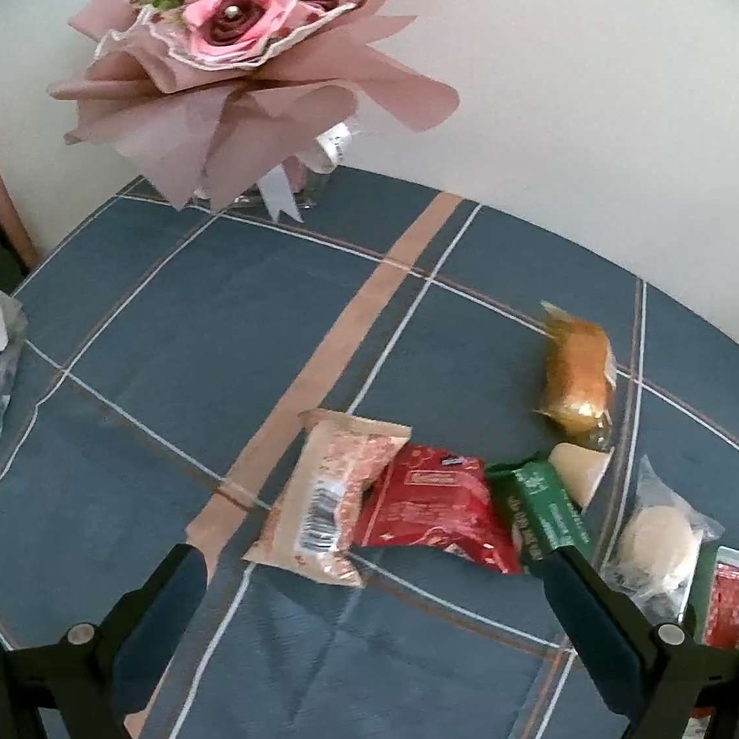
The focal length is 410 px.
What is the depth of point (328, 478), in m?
0.207
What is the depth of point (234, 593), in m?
0.215
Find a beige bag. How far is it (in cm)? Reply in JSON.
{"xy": [307, 532], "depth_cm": 19.8}
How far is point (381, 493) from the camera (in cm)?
21.8
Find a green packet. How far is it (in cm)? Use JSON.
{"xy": [532, 503], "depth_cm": 21.3}
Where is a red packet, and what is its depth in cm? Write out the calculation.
Position in the image: (431, 497)
Edges: (439, 548), (457, 455)
Apparent span = sqrt((457 - 439)**2 + (548 - 455)**2) = 95 px
True span ~ 5.3 cm
Depth = focal length * true span / apparent span = 410 * 5.3 / 95 = 22.9 cm
